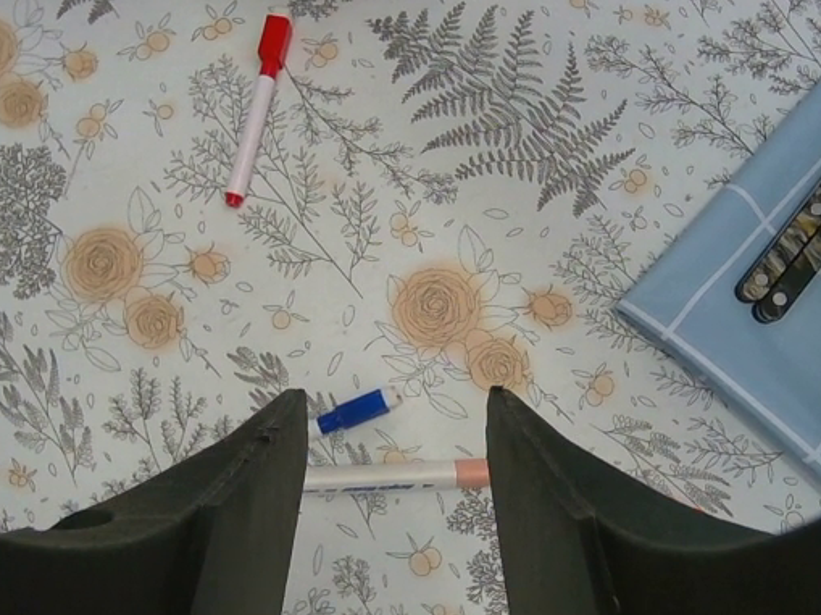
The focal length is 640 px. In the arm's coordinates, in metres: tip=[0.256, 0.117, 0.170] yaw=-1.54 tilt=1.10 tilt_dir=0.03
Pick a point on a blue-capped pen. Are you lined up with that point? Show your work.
Blue-capped pen: pixel (357, 412)
Spot straight below the gripper: (403, 436)
Gap right in the image ≈ -0.021 m
Gap up in the image ≈ 0.011 m
Image right, in the arm's axes = (cos(yaw), sin(yaw)) = (cos(-1.54), sin(-1.54)) = (0.031, -1.000)
Image up, in the arm's axes = (-sin(yaw), cos(yaw)) = (1.000, 0.031)
Move = gap right × image right + gap up × image up = -0.021 × (0.031, -1.000) + 0.011 × (1.000, 0.031) = (0.010, 0.021) m
New position = tip + move = (0.256, 0.117) + (0.010, 0.021) = (0.266, 0.138) m
Distance to move = √(0.010² + 0.021²) = 0.023 m
Lined up (within 0.02 m)? 0.023 ≥ 0.02, so no
